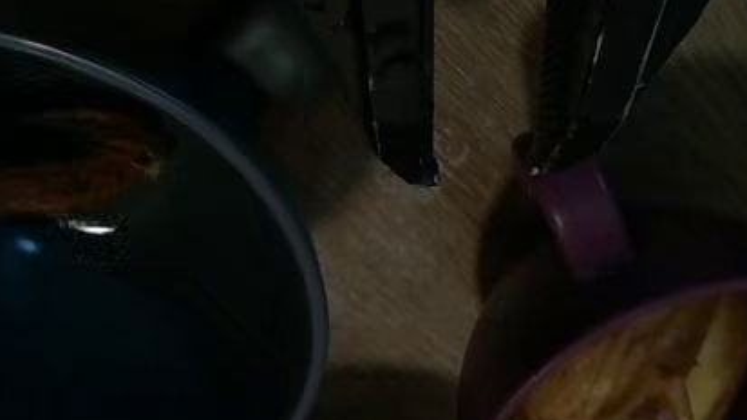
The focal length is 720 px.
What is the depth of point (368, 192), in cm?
18.1
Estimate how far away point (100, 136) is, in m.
0.145
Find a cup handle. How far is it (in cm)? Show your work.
Pixel: (574, 198)
Edges: (543, 215), (606, 184)
Size in the image = √((606 − 543)² + (215 − 184)²) = 70 px
Actual size ≈ 1.3 cm
Depth = focal length × actual size / size in the image = 720 × 1.3 / 70 = 13.4 cm
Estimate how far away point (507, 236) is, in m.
0.197
